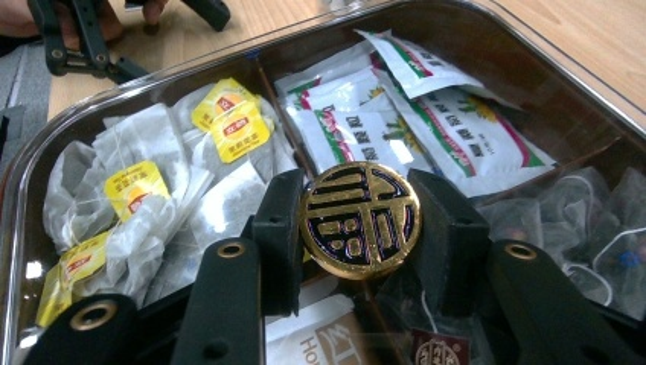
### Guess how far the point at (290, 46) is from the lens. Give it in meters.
Around 0.184 meters

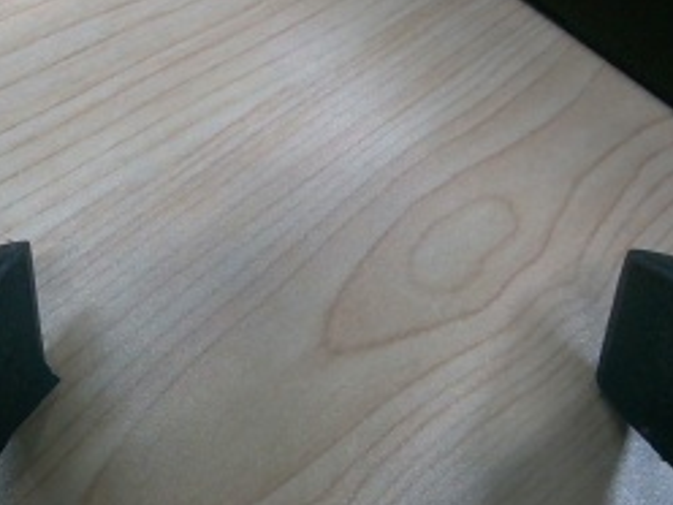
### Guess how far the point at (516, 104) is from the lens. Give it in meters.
Around 0.125 meters

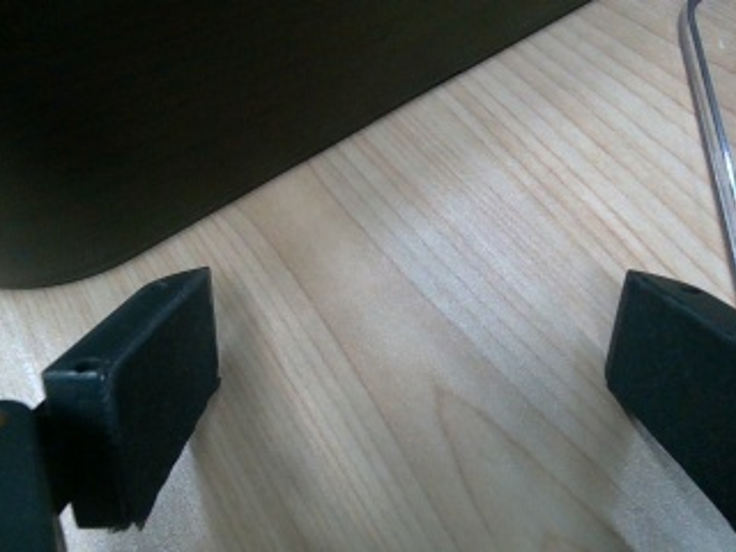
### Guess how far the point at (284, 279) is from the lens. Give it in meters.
Around 0.110 meters

